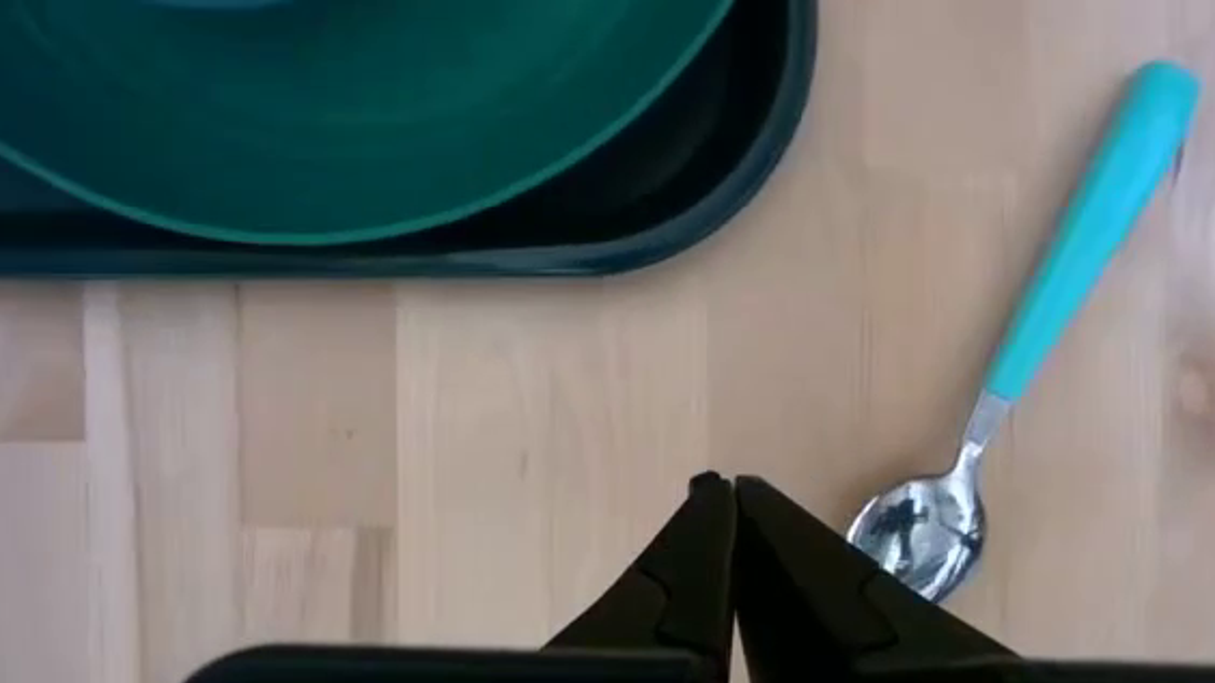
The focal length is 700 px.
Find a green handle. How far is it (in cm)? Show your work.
Position in the image: (1147, 130)
Endpoints: (1010, 399), (1179, 67)
Apparent span = √((1179 - 1010)² + (399 - 67)²) = 373 px
Real span ≈ 11.1 cm
Depth = focal length × real span / apparent span = 700 × 11.1 / 373 = 20.8 cm
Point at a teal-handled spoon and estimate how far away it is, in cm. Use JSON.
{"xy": [918, 528], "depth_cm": 20.7}
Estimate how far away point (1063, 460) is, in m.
0.214
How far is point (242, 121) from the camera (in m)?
0.195
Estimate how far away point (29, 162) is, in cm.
16.6
